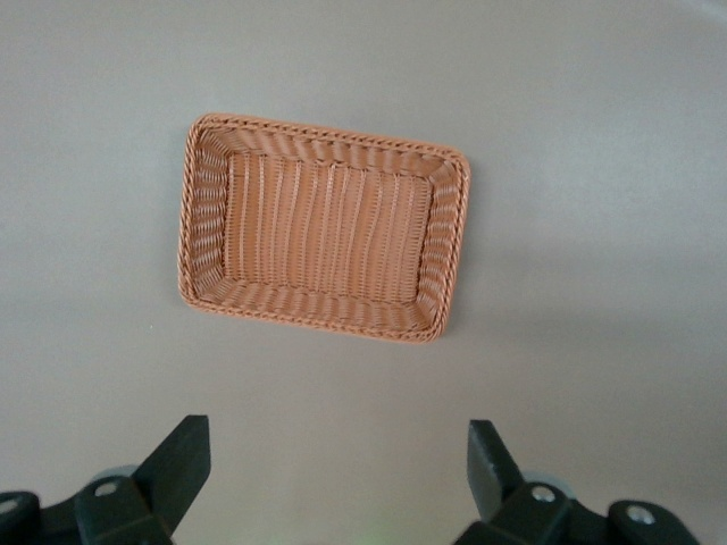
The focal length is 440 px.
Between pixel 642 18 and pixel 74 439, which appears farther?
pixel 74 439

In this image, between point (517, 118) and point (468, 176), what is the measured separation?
0.411 ft

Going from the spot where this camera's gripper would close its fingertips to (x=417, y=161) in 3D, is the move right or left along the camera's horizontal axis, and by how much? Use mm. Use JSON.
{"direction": "right", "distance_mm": 73}

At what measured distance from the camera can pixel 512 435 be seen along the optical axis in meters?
0.644

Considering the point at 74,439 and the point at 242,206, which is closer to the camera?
the point at 242,206

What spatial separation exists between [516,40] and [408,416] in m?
0.528

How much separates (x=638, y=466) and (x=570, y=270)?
1.041 feet

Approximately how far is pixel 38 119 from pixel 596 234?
768mm

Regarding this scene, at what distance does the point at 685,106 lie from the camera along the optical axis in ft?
1.852

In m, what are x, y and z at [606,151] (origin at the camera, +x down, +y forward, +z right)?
(-0.166, 0.575, 0.315)

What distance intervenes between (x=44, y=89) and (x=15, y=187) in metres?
0.140

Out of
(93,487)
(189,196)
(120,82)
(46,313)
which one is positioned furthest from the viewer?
(46,313)

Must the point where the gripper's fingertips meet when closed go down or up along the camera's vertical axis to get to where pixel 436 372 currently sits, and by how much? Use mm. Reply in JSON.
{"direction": "down", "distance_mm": 75}

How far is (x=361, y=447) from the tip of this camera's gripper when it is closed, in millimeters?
525

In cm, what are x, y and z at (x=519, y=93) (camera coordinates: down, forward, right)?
(-23.8, 56.6, 19.7)

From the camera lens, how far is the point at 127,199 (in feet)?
1.969

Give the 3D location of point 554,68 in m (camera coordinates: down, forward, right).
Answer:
(-0.268, 0.560, 0.241)

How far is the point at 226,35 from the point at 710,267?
28.23 inches

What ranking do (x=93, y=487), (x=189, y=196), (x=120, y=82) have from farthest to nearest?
(x=120, y=82), (x=189, y=196), (x=93, y=487)

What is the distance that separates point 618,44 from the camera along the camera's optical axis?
0.554m

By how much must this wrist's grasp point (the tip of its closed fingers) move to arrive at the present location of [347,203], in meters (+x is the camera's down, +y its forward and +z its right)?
(-0.161, 0.426, -0.016)

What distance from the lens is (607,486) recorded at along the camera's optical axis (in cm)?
65.3

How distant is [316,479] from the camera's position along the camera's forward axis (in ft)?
2.176

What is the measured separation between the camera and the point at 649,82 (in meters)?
0.560

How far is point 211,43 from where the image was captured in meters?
0.565

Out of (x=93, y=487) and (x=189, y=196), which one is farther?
(x=189, y=196)

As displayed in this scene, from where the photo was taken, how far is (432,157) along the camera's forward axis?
52.6 cm
